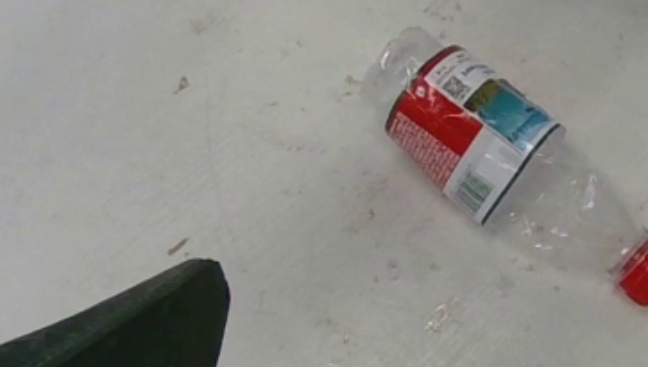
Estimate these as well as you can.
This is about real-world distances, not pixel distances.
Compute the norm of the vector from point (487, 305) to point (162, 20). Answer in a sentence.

The vector from point (487, 305) to point (162, 20) has a length of 25 centimeters.

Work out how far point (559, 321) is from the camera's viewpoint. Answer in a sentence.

The depth of point (559, 321) is 36 centimeters.

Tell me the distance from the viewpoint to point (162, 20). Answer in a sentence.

The distance from the camera to point (162, 20) is 47 centimeters.

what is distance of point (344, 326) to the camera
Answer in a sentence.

The range from the camera to point (344, 326) is 39 centimeters.

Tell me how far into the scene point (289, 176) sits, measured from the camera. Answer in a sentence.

In camera coordinates, point (289, 176) has a depth of 42 centimeters.

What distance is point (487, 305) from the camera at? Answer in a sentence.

The photo places point (487, 305) at a depth of 37 centimeters.

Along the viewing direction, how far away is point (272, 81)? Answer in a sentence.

Point (272, 81) is at a depth of 44 centimeters.

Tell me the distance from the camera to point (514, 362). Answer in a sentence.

The photo places point (514, 362) at a depth of 36 centimeters.

